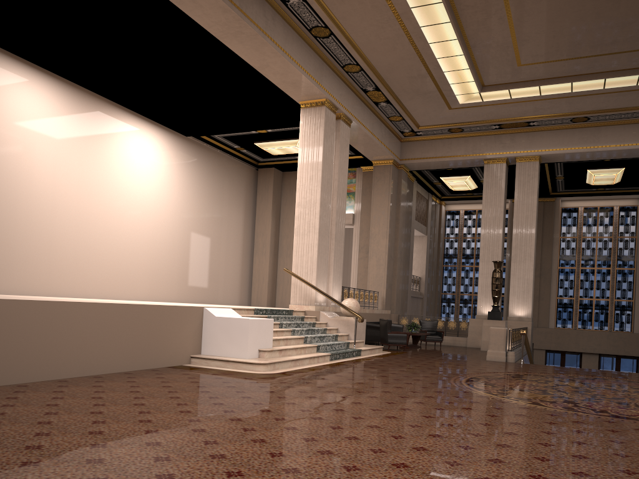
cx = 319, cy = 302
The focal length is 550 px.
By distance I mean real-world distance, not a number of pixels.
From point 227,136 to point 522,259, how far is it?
10480 millimetres

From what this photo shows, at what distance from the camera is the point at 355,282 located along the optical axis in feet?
67.0

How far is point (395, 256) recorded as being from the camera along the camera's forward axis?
19.8 m

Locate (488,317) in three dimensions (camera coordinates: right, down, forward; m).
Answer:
(5.20, 0.47, 16.95)

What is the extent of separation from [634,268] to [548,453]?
22.0 meters

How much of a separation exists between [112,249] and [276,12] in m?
7.64

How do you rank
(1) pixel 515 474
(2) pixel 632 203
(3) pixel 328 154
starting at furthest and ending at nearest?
(2) pixel 632 203
(3) pixel 328 154
(1) pixel 515 474

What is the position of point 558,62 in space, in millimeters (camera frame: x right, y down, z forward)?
(5929, -5946, 13620)

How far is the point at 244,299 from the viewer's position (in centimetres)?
2133

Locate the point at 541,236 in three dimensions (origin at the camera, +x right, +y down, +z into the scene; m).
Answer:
(9.68, -2.90, 23.99)

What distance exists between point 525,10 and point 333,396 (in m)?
9.57

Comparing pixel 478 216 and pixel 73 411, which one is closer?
pixel 73 411

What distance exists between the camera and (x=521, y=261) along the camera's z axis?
59.0 ft

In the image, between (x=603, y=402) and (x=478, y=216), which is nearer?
(x=603, y=402)

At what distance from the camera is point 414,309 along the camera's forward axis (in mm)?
23108

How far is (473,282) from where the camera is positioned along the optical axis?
25.8 m

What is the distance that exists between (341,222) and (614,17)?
303 inches

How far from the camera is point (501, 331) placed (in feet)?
43.0

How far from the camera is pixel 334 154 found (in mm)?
14968

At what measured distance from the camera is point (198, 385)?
22.6 feet

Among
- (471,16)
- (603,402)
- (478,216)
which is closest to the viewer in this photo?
(603,402)

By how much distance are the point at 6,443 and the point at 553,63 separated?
1449 cm
